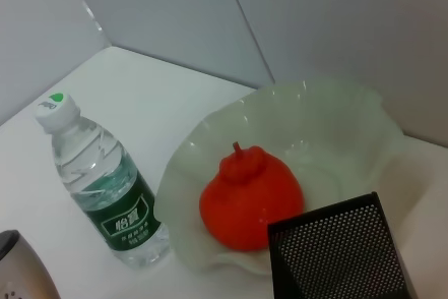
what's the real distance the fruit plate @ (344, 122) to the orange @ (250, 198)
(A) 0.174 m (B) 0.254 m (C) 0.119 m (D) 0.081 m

C

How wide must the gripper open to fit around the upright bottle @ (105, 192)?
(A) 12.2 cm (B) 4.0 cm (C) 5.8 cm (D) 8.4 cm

C

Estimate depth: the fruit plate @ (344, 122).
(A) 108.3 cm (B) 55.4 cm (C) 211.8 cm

B

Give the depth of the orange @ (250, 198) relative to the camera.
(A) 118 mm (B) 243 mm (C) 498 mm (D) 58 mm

C

